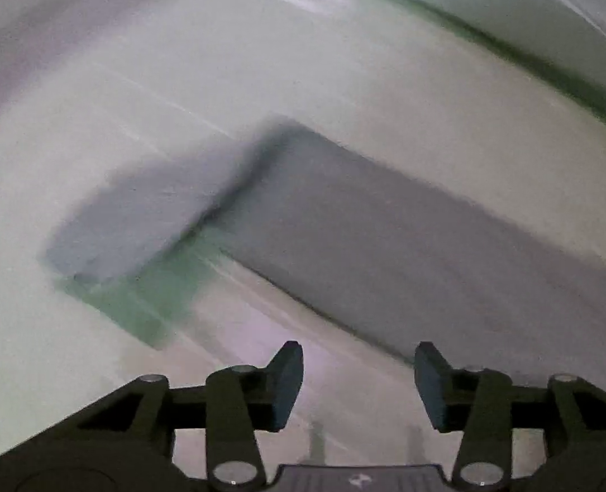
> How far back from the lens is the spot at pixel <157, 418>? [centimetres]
It's about 8 cm away.
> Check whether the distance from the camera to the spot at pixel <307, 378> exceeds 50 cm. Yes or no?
no
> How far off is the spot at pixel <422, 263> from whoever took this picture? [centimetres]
About 25 cm from the camera.
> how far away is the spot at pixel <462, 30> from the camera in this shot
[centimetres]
About 39 cm from the camera.
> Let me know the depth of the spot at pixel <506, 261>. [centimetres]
Roughly 25 cm.
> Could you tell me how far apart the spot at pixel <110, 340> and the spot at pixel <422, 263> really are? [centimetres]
Around 20 cm, point to point.
